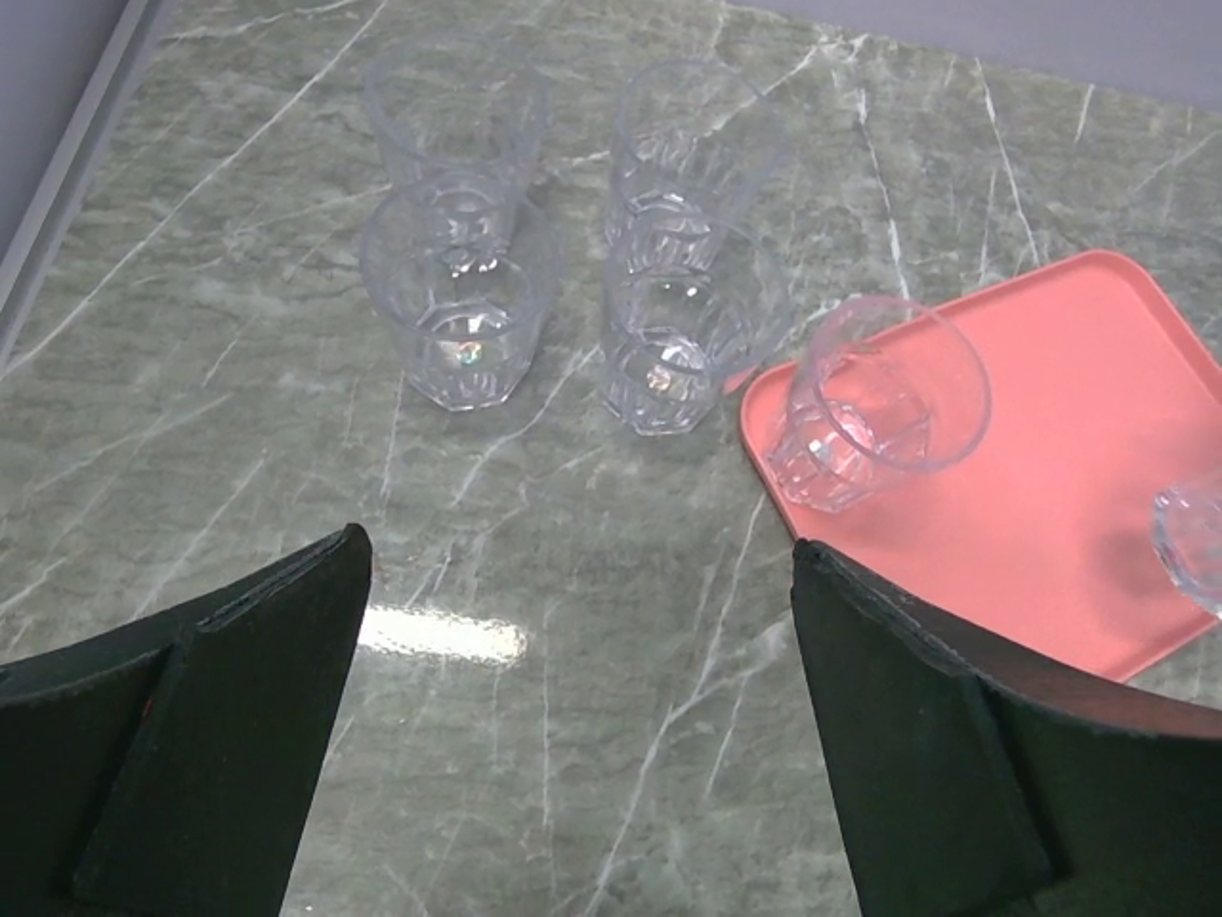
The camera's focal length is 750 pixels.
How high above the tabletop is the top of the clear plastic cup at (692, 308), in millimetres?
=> 32 mm.
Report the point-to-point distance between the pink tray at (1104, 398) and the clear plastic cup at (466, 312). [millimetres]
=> 378 mm.
